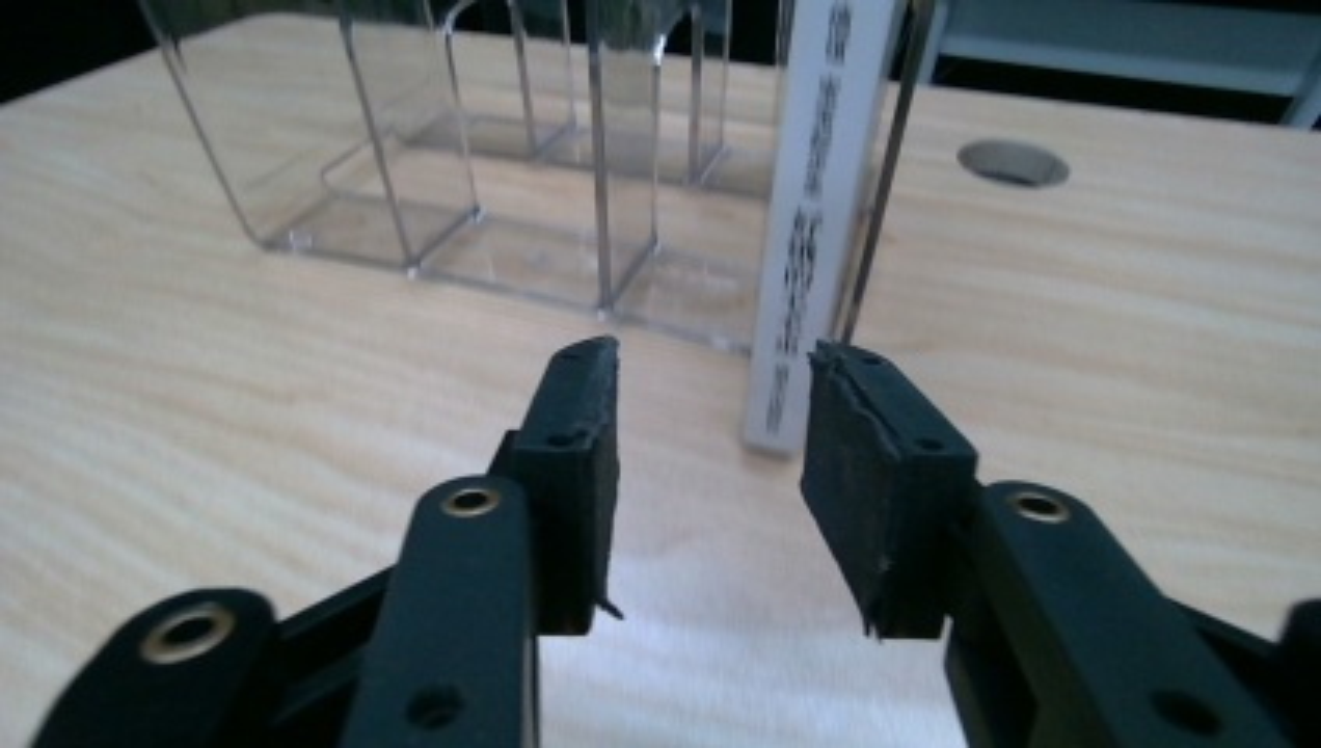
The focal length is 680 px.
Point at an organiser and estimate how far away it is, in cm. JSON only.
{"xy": [468, 172], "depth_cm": 27.2}
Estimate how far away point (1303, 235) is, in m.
0.270
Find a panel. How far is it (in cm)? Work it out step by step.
Location: (817, 201)
Edge pixels: (769, 218), (849, 230)
Apparent size = √((849 - 769)² + (230 - 218)²) = 81 px
True size ≈ 1.8 cm
Depth = focal length × true size / apparent size = 680 × 1.8 / 81 = 15.1 cm
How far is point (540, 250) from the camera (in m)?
0.267
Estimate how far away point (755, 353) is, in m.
0.175
